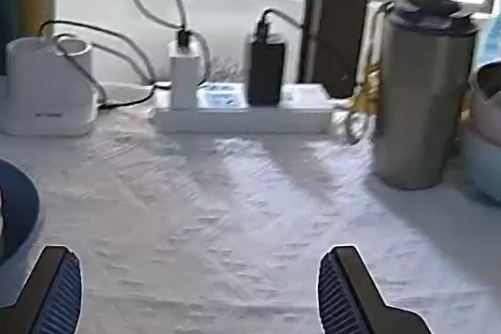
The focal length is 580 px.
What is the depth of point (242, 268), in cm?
39.7
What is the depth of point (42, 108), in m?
0.579
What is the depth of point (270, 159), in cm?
54.1
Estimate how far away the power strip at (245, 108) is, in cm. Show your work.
Real size ~ 18.5 cm
Edges: (154, 107), (332, 109)
Size in pixels = sqrt((332 - 154)**2 + (109 - 107)**2) = 178 px
Depth = focal length * real size / size in pixels = 580 * 18.5 / 178 = 60.3 cm
